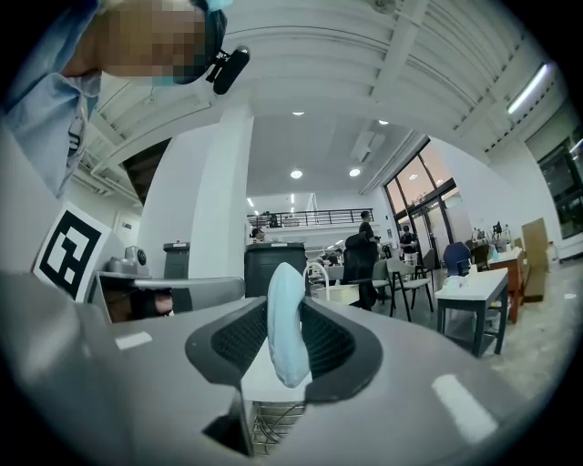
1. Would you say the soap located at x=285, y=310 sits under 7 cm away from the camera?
no
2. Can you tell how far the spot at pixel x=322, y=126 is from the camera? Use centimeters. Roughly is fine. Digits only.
394
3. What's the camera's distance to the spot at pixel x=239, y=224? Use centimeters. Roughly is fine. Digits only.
76
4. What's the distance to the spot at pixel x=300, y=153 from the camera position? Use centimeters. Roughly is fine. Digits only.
507
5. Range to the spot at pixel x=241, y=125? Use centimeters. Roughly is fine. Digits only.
81
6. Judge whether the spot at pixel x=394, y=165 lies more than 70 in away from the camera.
yes
